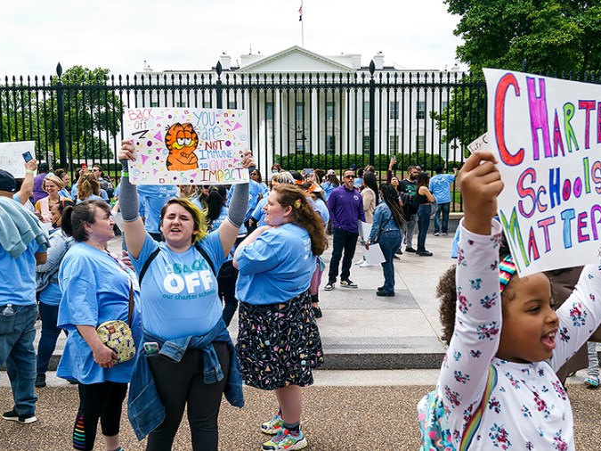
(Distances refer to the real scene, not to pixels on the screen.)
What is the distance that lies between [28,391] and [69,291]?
1.65 meters

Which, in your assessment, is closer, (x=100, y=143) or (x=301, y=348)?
(x=301, y=348)

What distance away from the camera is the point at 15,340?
4.66 metres

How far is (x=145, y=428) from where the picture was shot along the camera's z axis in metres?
3.21

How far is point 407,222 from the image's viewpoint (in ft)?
41.9

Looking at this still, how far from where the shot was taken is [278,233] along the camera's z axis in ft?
13.8

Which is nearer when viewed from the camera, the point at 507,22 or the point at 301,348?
the point at 301,348

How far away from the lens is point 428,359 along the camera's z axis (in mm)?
5935

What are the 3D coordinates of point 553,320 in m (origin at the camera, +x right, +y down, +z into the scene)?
(0.79, 0.30, 1.87)

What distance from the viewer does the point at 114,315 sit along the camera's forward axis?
12.4 ft

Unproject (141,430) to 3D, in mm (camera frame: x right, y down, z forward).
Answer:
(-826, 1067, 3207)

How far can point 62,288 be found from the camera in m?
3.79

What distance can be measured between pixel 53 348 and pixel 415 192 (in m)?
8.55

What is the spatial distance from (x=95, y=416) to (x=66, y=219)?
1.39 meters

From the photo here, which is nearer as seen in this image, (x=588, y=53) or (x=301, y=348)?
(x=301, y=348)

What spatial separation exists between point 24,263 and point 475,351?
3.95 meters

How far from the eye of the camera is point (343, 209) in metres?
9.21

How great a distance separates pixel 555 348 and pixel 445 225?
13.7 m

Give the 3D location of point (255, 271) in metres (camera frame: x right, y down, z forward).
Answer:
(-0.30, 0.31, 4.12)

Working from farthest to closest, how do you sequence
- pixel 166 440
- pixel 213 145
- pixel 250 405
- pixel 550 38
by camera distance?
pixel 550 38, pixel 250 405, pixel 213 145, pixel 166 440

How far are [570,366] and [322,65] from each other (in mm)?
48337

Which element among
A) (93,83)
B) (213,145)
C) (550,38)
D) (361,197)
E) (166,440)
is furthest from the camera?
(550,38)

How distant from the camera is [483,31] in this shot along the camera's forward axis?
28818 millimetres
